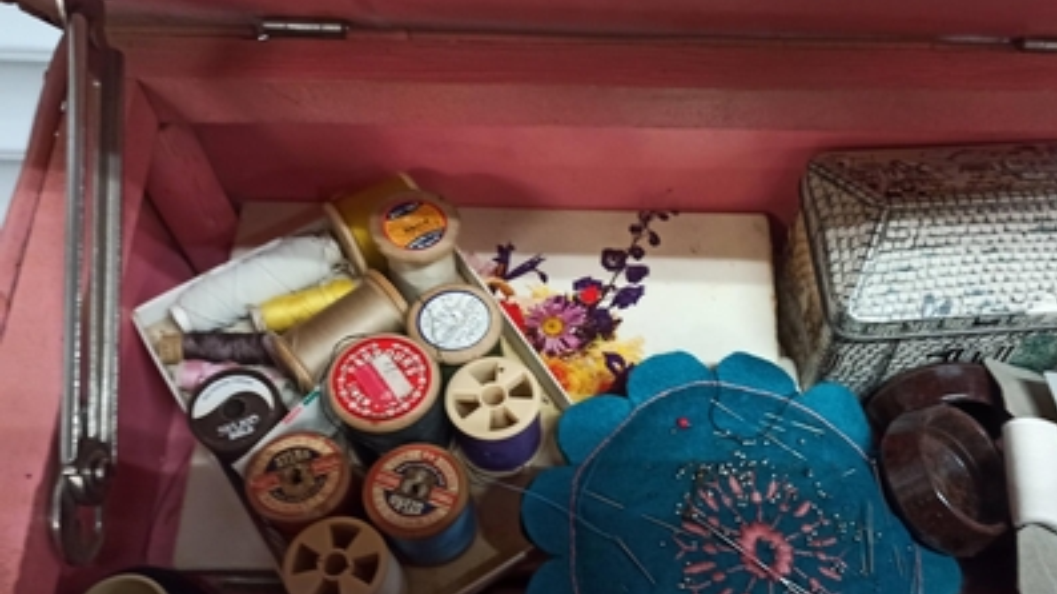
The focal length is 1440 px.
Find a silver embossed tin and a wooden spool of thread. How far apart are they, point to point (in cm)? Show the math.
Silver embossed tin: pixel (959, 262), depth ≈ 43.1 cm
Wooden spool of thread: pixel (339, 328), depth ≈ 42.4 cm
Gap in the image plane ≈ 18.5 cm
Depth gap = 43.1 - 42.4 = 0.7 cm
Straight-line distance = √(gap in the image plane² + depth gap²) = √(18.5² + 0.7²) = 18.5 cm
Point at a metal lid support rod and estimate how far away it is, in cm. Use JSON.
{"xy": [89, 267], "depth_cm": 38.2}
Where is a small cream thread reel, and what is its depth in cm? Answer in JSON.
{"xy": [256, 281], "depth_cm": 43.5}
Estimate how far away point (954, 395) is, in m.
0.438
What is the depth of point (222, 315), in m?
0.429
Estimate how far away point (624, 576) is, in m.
0.412
